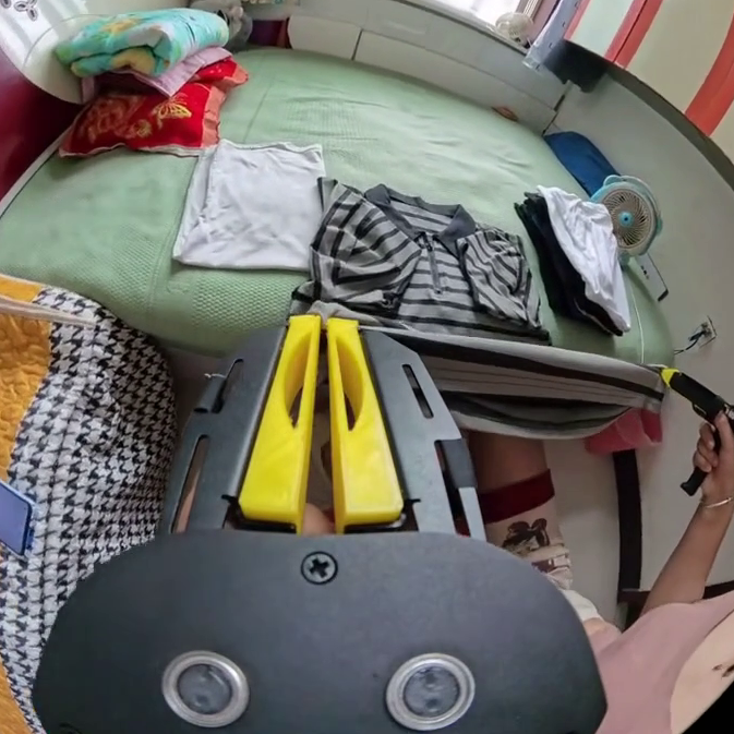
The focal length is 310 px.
the spot at pixel <71, 213> distance from lens = 410 millimeters
the spot at pixel <169, 211> distance from lens = 502 millimeters
the spot at pixel <137, 495> distance from lens = 529 millimeters
the spot at pixel <56, 329> distance from lens = 332 millimeters
the spot at pixel <349, 81> distance from lens = 1037 millimeters
